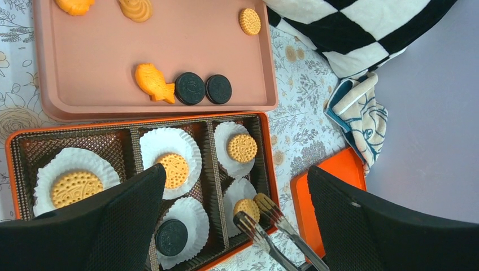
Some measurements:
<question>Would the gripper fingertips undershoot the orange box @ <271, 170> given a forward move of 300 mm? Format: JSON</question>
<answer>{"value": false}</answer>
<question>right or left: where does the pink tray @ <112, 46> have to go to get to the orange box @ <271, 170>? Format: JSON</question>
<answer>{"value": "right"}</answer>
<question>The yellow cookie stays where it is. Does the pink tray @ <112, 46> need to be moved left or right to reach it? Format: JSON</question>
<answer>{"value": "right"}</answer>
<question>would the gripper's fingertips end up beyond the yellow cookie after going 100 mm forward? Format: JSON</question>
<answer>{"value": true}</answer>
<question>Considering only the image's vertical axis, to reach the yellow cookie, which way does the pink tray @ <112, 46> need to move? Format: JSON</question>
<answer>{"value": "down"}</answer>
